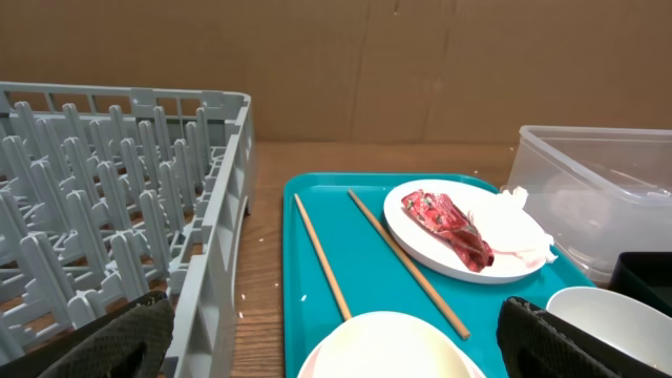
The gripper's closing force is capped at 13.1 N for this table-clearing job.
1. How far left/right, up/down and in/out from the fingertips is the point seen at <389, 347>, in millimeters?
Right: 35 millimetres, down: 122 millimetres, forward: 87 millimetres.
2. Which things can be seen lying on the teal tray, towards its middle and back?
Two thin wooden sticks and a white plate holding a crumpled red patterned item and a crumpled white one.
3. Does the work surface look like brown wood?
Yes, the surface looks like brown wood.
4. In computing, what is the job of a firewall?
A firewall monitors network traffic and blocks what its rules do not allow.
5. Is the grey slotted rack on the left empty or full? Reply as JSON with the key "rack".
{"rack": "empty"}
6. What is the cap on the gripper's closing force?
13.1 N
